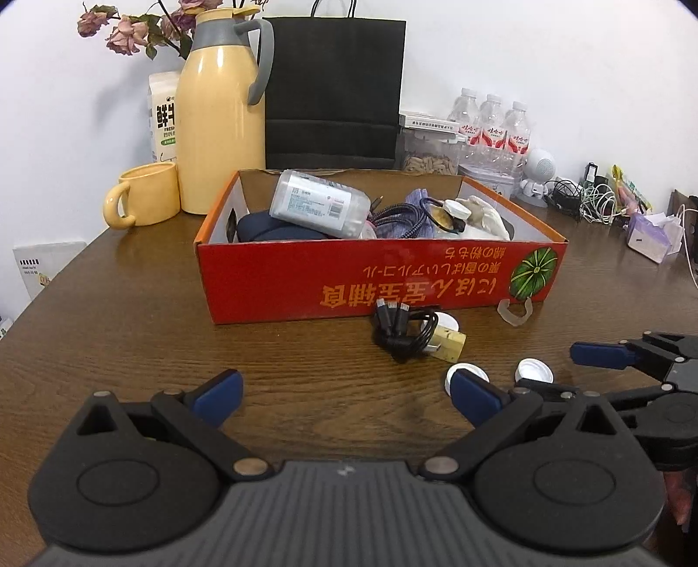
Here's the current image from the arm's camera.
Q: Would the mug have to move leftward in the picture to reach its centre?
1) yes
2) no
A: 2) no
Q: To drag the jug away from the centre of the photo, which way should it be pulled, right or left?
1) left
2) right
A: 1) left
